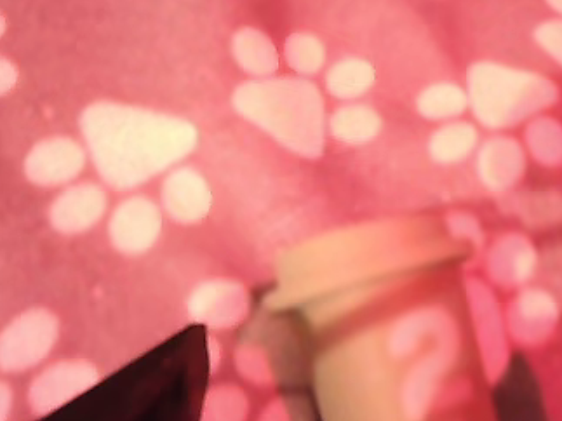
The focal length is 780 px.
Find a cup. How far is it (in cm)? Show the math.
Location: (376, 286)
Edges: (313, 386), (479, 357)
Size in the image = sqrt((479 - 313)^2 + (386 - 357)^2) = 169 px
Physical size: about 2.7 cm
Distance = focal length * physical size / size in the image = 780 * 2.7 / 169 = 12.5 cm
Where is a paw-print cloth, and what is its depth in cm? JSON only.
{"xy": [159, 14], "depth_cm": 16.8}
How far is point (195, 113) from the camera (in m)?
0.159
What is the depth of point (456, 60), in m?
0.175
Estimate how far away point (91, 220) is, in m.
0.147
